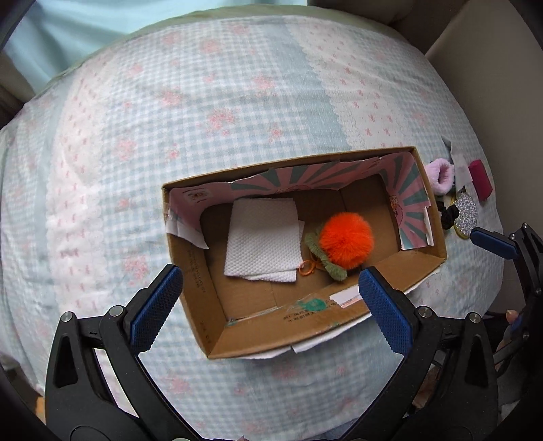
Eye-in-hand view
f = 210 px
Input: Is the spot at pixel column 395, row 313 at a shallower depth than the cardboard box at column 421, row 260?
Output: Yep
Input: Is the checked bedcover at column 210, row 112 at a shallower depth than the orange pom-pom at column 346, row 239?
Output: Nope
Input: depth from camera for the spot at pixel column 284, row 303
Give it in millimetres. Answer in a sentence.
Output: In this image, the depth of the spot at pixel column 284, row 303 is roughly 266 mm.
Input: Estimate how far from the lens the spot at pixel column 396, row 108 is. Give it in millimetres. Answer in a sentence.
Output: In this image, the depth of the spot at pixel column 396, row 108 is roughly 361 mm.
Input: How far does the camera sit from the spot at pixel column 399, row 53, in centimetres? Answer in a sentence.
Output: From where the picture was taken, the spot at pixel column 399, row 53 is about 41.5 cm away.
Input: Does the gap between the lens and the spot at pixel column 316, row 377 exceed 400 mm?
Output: Nope
